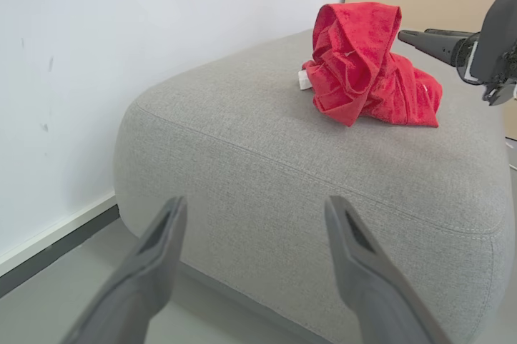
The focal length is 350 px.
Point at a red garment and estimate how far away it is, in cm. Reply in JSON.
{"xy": [369, 83], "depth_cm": 38.4}
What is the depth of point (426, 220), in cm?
36.4
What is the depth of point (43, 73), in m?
0.48
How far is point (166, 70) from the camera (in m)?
0.69
